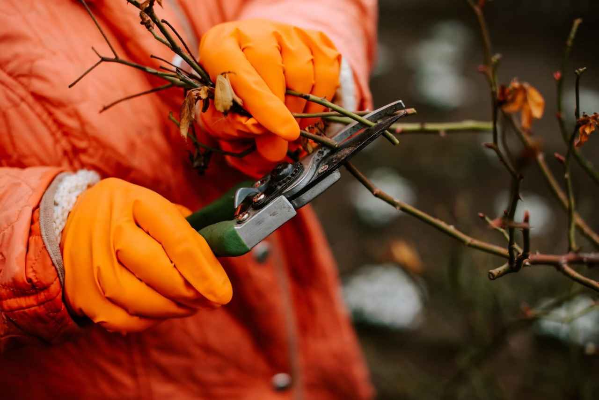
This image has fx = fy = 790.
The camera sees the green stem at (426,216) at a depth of 0.461 m.
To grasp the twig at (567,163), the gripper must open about 0.003 m.
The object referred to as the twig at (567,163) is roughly 0.108 m long.
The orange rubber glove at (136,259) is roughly 0.100 m across.
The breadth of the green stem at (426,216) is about 0.005 m.
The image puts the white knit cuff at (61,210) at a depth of 0.463 m.
